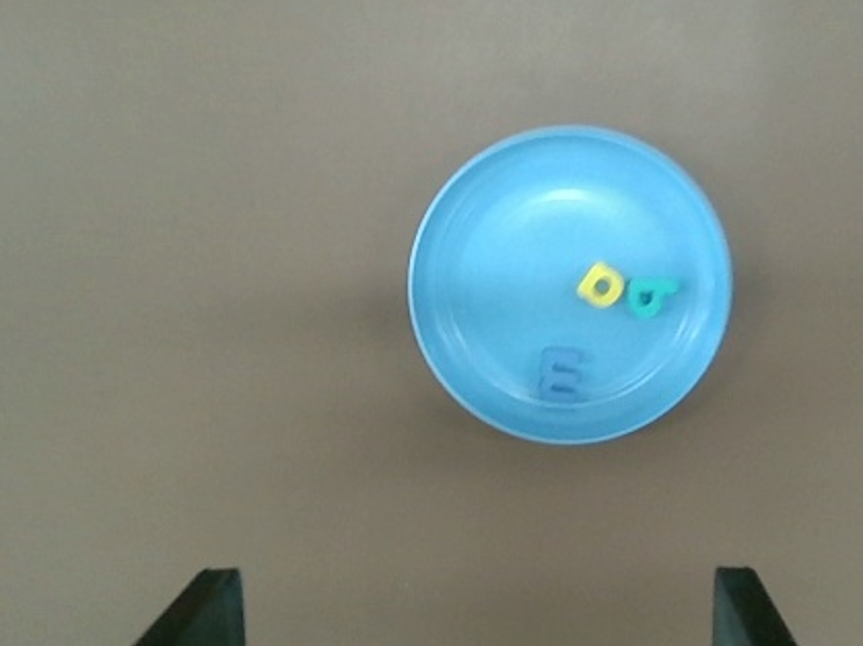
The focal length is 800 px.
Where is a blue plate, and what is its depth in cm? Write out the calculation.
Position in the image: (569, 286)
Edge pixels: (408, 285), (730, 285)
Apparent size = 730 − 408 = 322 px
True size ≈ 19.7 cm
Depth = focal length × true size ÷ apparent size = 800 × 19.7 ÷ 322 = 48.9 cm
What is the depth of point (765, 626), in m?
0.125
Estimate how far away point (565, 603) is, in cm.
54.9
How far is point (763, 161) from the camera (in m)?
0.499
